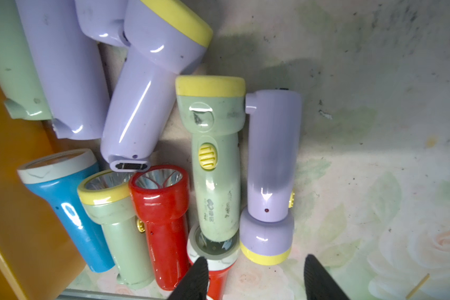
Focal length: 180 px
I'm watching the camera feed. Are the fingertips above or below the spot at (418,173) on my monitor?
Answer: below
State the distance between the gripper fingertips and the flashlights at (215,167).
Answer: 6.3 cm
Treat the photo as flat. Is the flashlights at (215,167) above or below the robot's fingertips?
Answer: above
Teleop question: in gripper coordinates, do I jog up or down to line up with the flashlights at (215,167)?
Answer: up
